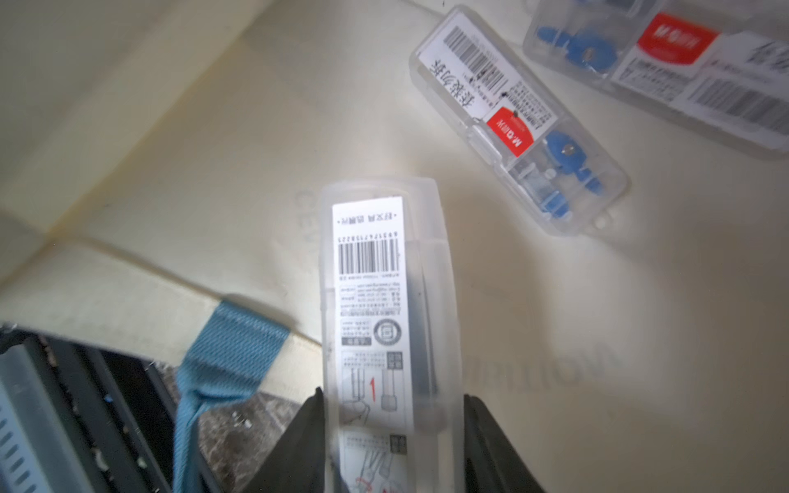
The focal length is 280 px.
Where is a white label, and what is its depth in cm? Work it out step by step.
Pixel: (371, 290)
Edges: (335, 347), (409, 344)
Span in pixels = √((409 − 335)² + (347 − 344)²) = 74 px
Real span ≈ 2.3 cm
Depth = focal length × real span / span in pixels = 280 × 2.3 / 74 = 8.7 cm
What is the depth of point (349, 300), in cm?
8.8
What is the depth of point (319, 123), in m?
0.144
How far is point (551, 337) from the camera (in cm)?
15.7
